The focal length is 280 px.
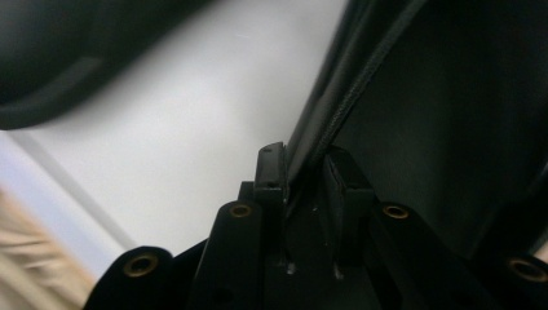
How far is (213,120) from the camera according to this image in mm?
292

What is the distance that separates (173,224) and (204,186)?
0.055 meters

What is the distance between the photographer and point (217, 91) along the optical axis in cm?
28.3

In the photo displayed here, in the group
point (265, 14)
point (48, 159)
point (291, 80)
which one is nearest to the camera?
point (265, 14)

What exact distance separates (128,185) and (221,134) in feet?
0.386

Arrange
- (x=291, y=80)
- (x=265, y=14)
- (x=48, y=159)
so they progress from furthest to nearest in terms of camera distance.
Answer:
(x=48, y=159) > (x=291, y=80) > (x=265, y=14)

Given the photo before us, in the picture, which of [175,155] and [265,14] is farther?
[175,155]

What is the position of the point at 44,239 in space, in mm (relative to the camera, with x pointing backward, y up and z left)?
(-304, -93, 249)

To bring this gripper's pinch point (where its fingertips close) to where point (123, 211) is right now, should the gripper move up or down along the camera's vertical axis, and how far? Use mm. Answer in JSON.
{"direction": "down", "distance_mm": 56}

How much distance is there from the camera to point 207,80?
0.280m

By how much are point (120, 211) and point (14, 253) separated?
120mm

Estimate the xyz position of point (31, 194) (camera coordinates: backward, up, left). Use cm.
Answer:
(-30.0, -4.3, 26.0)

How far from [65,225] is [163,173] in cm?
12.4

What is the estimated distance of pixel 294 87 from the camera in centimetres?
27.2

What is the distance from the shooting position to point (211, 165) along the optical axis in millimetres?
300

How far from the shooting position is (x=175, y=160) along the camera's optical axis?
0.987 ft

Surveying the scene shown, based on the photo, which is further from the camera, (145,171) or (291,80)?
(145,171)

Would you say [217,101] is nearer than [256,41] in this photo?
No

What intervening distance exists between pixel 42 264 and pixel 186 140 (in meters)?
0.209

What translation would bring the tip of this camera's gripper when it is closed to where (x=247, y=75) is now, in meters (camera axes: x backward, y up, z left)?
(-0.161, 0.084, 0.034)

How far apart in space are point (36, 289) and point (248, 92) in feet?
1.029

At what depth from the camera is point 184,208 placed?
306 millimetres

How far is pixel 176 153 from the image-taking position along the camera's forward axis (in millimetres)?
300

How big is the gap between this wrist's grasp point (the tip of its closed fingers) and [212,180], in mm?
204

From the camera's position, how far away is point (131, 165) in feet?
0.987

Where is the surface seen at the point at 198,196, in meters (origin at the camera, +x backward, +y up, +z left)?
(-0.304, -0.046, 0.081)
